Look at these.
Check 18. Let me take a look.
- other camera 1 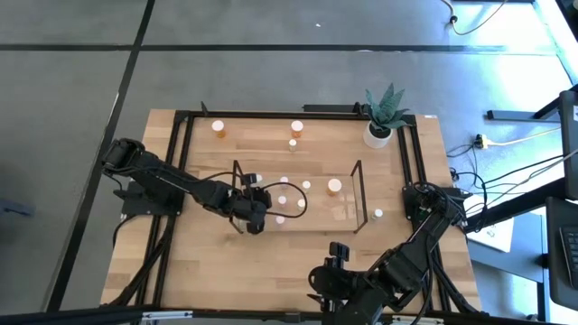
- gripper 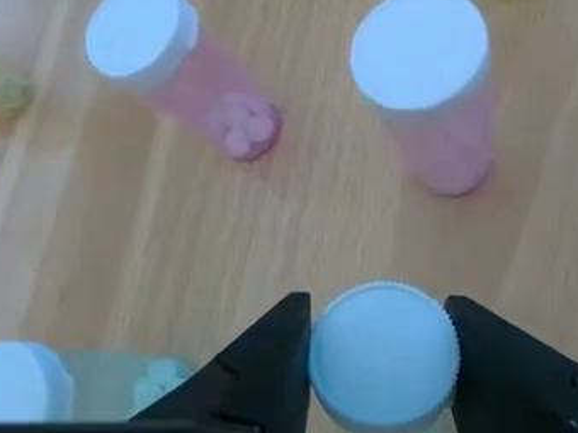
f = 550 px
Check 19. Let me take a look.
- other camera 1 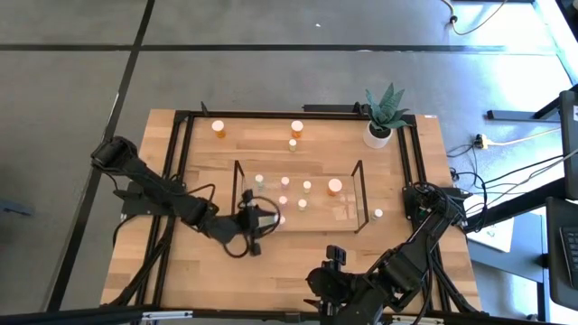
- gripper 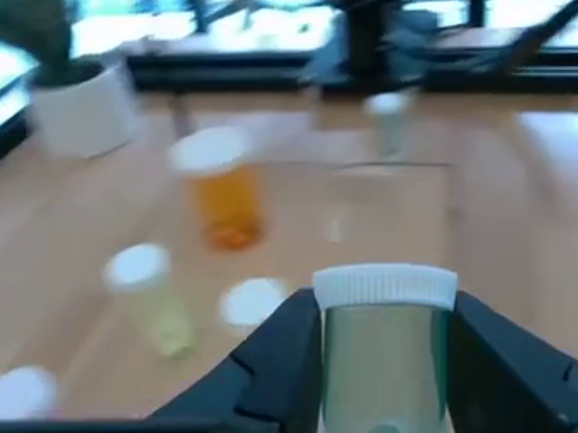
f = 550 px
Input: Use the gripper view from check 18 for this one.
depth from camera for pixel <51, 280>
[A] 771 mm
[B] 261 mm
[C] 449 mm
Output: B
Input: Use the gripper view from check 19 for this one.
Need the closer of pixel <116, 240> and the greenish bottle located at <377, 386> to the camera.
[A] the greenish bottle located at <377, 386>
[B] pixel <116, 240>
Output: A
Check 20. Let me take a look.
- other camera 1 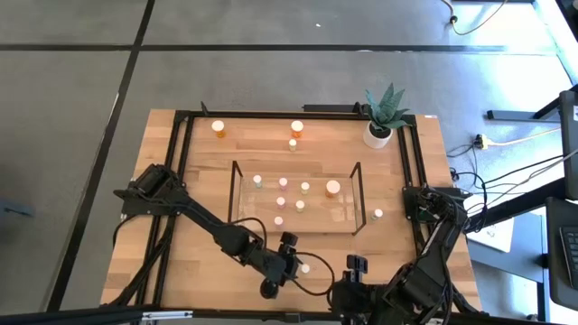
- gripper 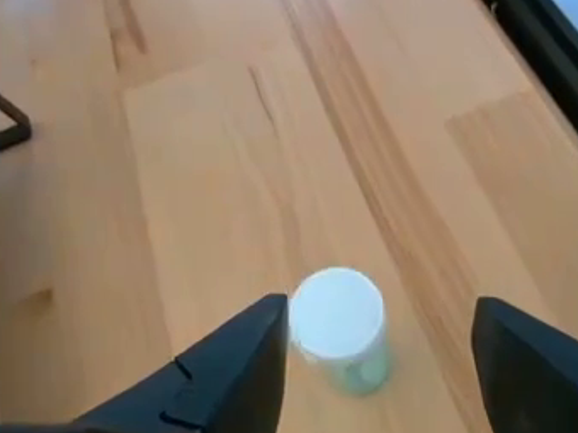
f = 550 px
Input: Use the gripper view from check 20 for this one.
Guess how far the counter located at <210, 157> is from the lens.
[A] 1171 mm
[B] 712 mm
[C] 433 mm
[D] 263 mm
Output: D
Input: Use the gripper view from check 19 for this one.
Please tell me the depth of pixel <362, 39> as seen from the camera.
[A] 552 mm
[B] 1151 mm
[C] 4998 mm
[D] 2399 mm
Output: A
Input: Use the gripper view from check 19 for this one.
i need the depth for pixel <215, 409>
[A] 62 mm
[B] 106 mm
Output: A
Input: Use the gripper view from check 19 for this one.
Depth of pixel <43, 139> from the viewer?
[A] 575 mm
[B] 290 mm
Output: A
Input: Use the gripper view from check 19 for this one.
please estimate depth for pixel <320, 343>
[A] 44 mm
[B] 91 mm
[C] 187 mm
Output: B
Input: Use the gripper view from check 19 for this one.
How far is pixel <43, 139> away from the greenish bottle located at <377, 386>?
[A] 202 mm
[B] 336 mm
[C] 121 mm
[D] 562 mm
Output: D
